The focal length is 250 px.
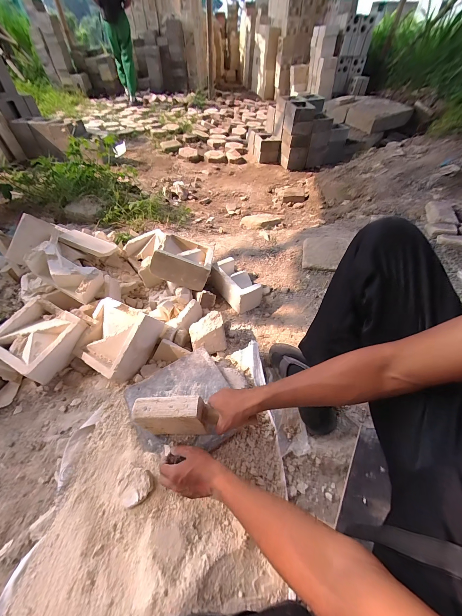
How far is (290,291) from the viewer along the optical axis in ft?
3.193

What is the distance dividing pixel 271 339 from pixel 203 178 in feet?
6.604

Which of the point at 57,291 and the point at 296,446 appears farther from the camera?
the point at 57,291

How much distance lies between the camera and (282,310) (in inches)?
36.17

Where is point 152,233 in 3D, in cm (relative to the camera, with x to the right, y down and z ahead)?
(-34.0, -32.2, 108.1)

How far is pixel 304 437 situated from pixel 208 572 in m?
0.326

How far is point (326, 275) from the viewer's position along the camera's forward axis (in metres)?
1.006

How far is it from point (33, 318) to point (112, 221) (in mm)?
673

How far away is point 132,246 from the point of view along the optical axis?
1066mm

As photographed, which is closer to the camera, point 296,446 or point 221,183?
point 296,446

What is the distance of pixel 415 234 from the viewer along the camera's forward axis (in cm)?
41.1

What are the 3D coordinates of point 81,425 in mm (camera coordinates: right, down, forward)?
(-387, 305, 648)

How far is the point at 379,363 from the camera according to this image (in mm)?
372

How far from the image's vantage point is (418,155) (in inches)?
72.55

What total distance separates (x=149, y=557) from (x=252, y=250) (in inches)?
41.48

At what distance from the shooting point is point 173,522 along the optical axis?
1.578 ft

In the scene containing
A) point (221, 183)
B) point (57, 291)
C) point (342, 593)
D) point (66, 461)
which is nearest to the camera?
point (342, 593)

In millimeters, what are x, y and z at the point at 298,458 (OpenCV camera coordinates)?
(164, 365, 607)

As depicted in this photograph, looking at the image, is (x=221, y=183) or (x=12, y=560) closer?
(x=12, y=560)

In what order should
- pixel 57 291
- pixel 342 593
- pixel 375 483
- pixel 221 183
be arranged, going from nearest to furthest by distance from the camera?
pixel 342 593
pixel 375 483
pixel 57 291
pixel 221 183

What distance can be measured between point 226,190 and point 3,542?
7.351ft

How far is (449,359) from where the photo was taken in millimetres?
299

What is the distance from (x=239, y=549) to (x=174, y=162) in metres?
2.671
